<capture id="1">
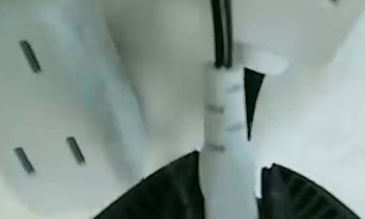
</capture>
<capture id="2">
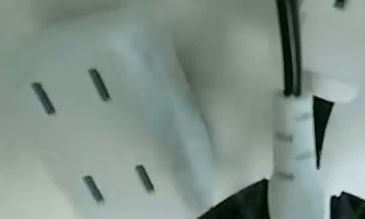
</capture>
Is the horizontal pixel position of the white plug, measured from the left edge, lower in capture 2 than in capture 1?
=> no
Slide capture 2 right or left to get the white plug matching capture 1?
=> left
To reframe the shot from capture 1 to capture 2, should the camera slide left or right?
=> left
